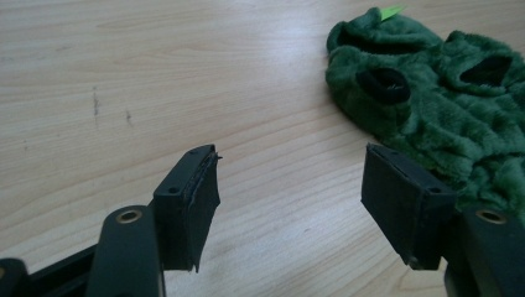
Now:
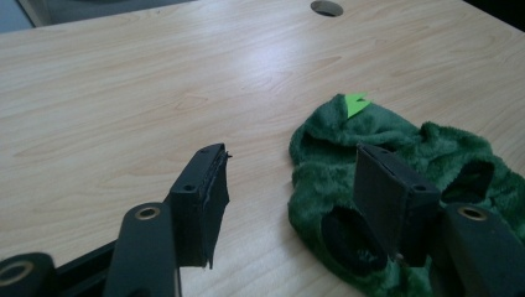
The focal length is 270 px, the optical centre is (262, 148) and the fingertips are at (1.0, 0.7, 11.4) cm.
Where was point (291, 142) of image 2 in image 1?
[329, 36]
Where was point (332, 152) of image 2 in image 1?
[364, 50]
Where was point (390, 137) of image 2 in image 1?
[419, 38]
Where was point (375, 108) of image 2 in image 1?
[407, 18]
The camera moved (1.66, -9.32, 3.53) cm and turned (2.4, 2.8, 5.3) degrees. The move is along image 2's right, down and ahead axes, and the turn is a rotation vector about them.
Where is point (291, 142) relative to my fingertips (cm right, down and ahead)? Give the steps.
Match in image 1: (329, 36)
Lens distortion: small
Without the rotation = (329, 36) rotated by (-2.4, -2.8, -5.3) degrees = (304, 45)
Parallax in y = 45 − 142 = -97 px
Pixels from centre = 45 − 148 = -103 px
Depth = (focal length × move down − pixels from centre × move ahead) ÷ parallax = (270 × (-9.32) − (-103) × 3.53) ÷ (-97) = (-2516.4 − (-363.59)) ÷ (-97) = -2152.81 ÷ (-97) = 22.2 cm
Right of the camera = (x − centre x) × depth ÷ focal length = (291 − 262) × 22.2 ÷ 270 = 2.4 cm
Down from the camera = (y − centre y) × depth ÷ focal length = (142 − 148) × 22.2 ÷ 270 = -0.5 cm
From the fingertips = (right, down, depth) − fingertips = (2.4, -0.5, 22.2) − (1.0, 0.7, 11.4) = (1.4, -1.2, 10.8) cm
Would the fingertips close on that exact spot? no
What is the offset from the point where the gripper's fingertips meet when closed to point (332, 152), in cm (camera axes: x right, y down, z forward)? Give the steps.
Match in image 1: (364, 50)
Lens distortion: small
Without the rotation = (364, 50) rotated by (-2.4, -2.8, -5.3) degrees = (339, 56)
Parallax in y = 56 − 152 = -96 px
Pixels from centre = 56 − 148 = -92 px
Depth = (focal length × move down − pixels from centre × move ahead) ÷ parallax = (270 × (-9.32) − (-92) × 3.53) ÷ (-96) = (-2516.4 − (-324.76)) ÷ (-96) = -2191.64 ÷ (-96) = 22.8 cm
Right of the camera = (x − centre x) × depth ÷ focal length = (332 − 262) × 22.8 ÷ 270 = 5.9 cm
Down from the camera = (y − centre y) × depth ÷ focal length = (152 − 148) × 22.8 ÷ 270 = 0.3 cm
From the fingertips = (right, down, depth) − fingertips = (5.9, 0.3, 22.8) − (1.0, 0.7, 11.4) = (4.9, -0.4, 11.4) cm
Would the fingertips close on that exact spot? no
